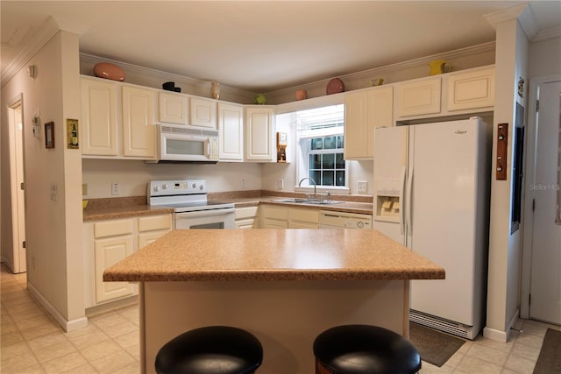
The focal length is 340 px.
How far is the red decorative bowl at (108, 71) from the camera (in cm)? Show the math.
Edges: (93, 68), (124, 74)
Actual size ≈ 31.5 cm
Apparent size = √((124 - 93)² + (74 - 68)²) = 32 px
Distance = focal length × actual size / apparent size = 340 × 31.5 / 32 = 334.7 cm
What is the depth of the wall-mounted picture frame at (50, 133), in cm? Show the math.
Edges: (49, 121), (50, 149)
Actual size ≈ 23.5 cm
Apparent size = √((50 - 49)² + (149 - 121)²) = 28 px
Distance = focal length × actual size / apparent size = 340 × 23.5 / 28 = 285.4 cm
